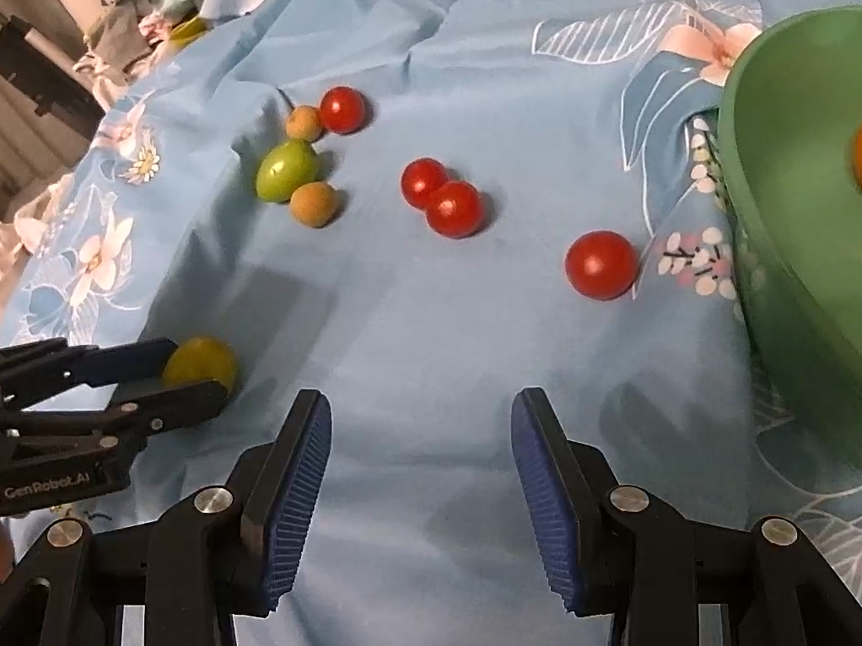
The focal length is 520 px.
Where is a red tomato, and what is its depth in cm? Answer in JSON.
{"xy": [603, 262], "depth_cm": 19.7}
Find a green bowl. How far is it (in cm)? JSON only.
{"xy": [851, 288], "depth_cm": 16.1}
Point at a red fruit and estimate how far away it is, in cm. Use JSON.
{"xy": [341, 106], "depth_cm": 33.1}
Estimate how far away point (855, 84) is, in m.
0.170
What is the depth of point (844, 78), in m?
0.169
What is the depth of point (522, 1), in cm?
36.4
